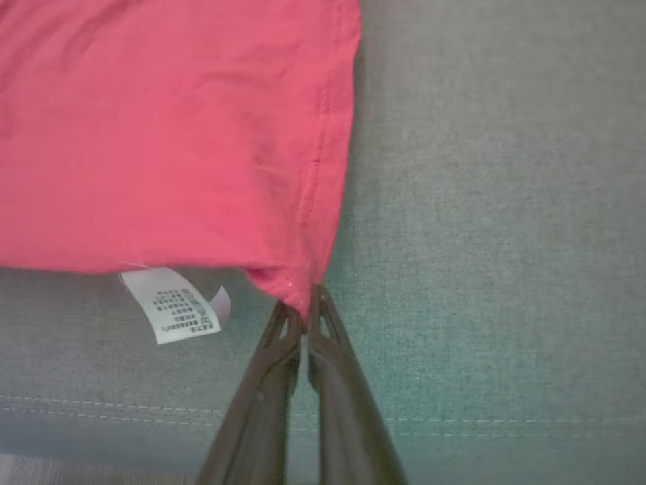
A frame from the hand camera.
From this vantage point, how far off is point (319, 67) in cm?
Estimated at 17.8 cm.
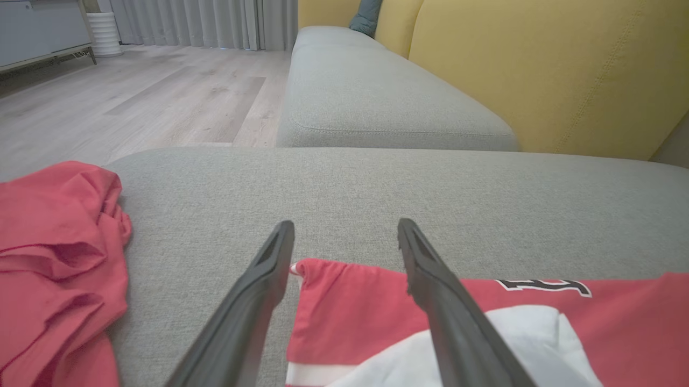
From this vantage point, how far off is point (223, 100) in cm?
Estimated at 160.2 cm.
